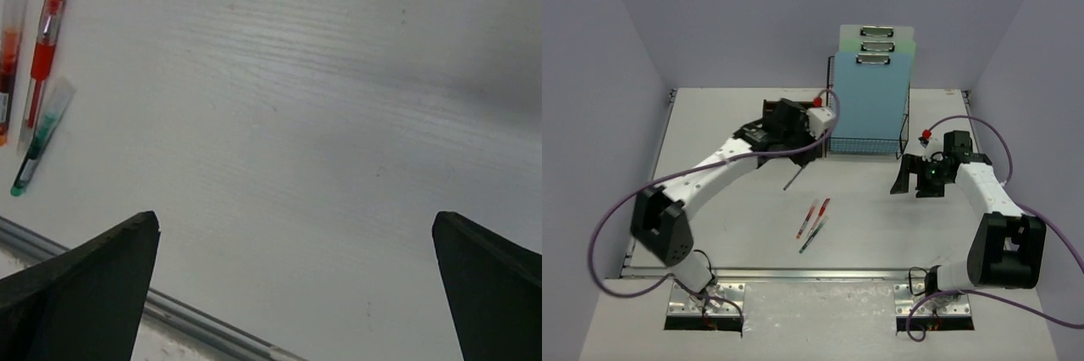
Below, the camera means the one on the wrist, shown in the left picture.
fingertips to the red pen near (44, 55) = 24.4 centimetres.
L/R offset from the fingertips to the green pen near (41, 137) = Left: 18.6 centimetres.
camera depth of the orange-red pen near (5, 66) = 32.5 centimetres.
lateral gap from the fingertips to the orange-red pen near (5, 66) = Left: 20.5 centimetres.
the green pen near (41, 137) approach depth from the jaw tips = 15.3 centimetres.
